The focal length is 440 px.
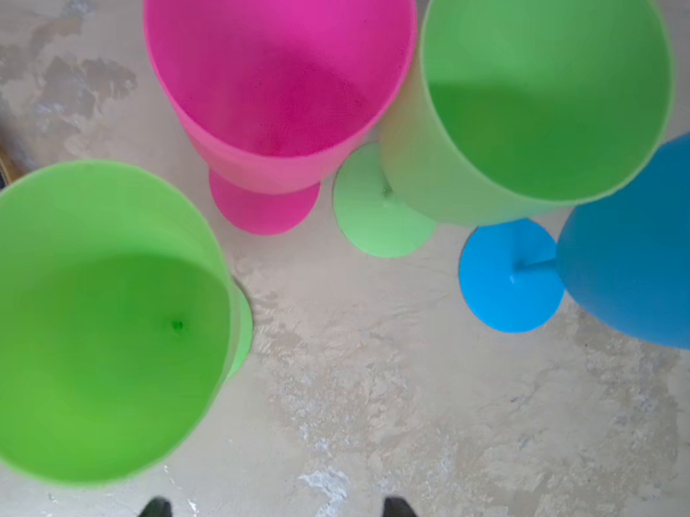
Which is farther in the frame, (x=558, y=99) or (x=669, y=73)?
(x=558, y=99)

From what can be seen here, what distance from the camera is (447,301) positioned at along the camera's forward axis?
1.028 feet

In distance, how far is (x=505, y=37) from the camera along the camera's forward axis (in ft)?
0.643

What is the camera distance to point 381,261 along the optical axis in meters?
0.307

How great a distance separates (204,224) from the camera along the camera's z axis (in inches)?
4.85

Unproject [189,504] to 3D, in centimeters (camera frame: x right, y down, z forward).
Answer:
(-9.9, 14.7, 26.1)

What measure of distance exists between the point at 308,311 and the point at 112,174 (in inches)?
7.27

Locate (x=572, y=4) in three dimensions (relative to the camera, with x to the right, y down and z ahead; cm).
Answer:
(7.8, -8.4, 17.5)

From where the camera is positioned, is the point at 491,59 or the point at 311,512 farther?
the point at 311,512

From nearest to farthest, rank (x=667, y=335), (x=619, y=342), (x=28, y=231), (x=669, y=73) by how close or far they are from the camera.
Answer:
(x=28, y=231) < (x=669, y=73) < (x=667, y=335) < (x=619, y=342)

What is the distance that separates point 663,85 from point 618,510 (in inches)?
10.92

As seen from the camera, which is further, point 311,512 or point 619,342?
point 619,342

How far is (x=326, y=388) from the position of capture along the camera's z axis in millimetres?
289

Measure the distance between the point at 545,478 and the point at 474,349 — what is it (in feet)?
0.304

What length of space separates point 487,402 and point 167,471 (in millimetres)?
215

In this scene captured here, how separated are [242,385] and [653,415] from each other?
283 millimetres

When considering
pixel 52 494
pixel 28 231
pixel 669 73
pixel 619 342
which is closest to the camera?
pixel 28 231

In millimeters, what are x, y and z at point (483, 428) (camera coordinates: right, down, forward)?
(89, 108, 308)

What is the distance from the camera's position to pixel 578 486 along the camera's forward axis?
31.8 centimetres

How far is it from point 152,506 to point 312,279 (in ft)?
0.707

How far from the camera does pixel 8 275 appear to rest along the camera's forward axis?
4.84 inches

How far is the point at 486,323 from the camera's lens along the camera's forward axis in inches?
12.45

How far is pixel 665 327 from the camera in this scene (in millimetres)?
181
